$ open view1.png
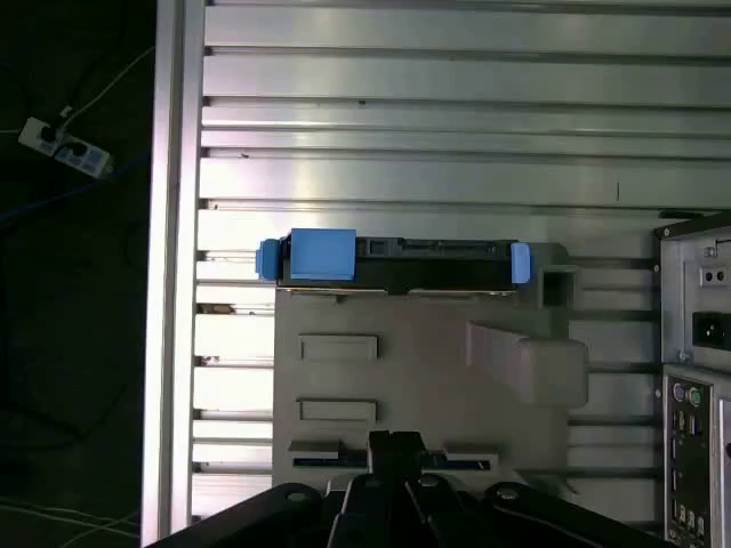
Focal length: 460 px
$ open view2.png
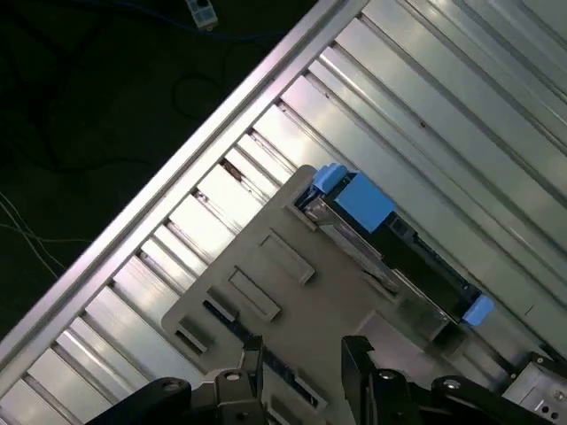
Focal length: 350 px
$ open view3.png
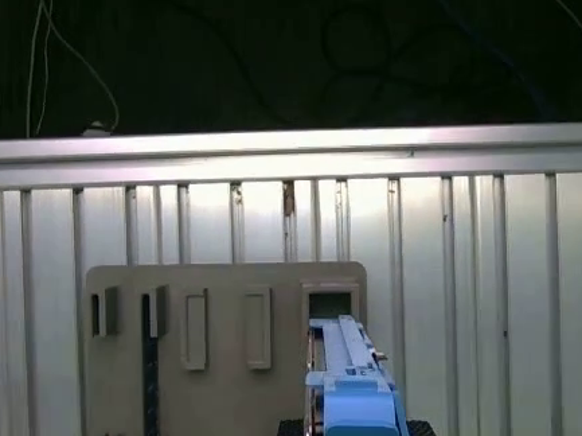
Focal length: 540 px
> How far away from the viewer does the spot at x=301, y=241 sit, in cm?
About 40.2 centimetres.
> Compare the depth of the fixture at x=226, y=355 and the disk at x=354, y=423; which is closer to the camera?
The disk.
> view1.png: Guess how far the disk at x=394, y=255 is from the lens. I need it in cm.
About 18.8 centimetres.
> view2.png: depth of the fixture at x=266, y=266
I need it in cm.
About 32.8 centimetres.
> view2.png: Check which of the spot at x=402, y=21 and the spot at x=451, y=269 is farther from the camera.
The spot at x=402, y=21.
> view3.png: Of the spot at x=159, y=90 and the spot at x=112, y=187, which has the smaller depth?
The spot at x=112, y=187.
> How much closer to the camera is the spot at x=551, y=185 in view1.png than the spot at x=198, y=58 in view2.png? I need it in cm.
83.4 centimetres.
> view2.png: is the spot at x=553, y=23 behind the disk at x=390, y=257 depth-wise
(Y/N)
Y.
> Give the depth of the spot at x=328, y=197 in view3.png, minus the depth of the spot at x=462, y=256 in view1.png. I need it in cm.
21.5 centimetres.
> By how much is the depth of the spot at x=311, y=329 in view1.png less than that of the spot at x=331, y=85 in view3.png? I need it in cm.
92.0 centimetres.
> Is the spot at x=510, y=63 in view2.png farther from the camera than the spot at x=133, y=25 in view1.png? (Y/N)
N.
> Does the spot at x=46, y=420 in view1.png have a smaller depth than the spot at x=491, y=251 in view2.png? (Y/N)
N.
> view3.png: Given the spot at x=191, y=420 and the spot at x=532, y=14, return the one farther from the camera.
The spot at x=532, y=14.
